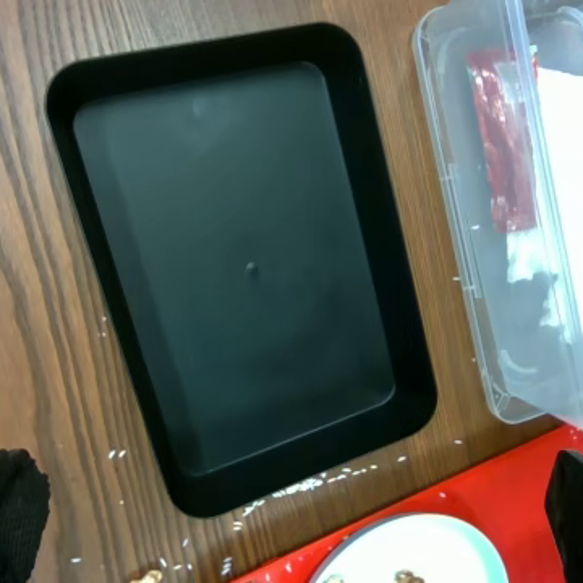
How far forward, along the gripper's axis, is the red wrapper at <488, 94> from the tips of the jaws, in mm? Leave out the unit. 341
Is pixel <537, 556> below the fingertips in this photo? yes
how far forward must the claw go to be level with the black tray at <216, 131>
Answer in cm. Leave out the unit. 28.1
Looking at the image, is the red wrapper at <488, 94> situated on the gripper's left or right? right
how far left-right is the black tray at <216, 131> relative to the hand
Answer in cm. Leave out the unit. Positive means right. -5.2
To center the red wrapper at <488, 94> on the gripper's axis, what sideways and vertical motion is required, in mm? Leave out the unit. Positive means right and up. [141, 34]
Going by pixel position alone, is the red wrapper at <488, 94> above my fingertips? yes
